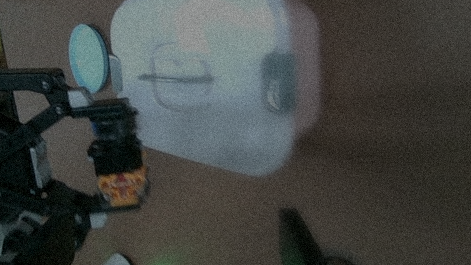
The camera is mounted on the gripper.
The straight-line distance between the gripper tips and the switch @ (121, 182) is 15.8 centimetres.
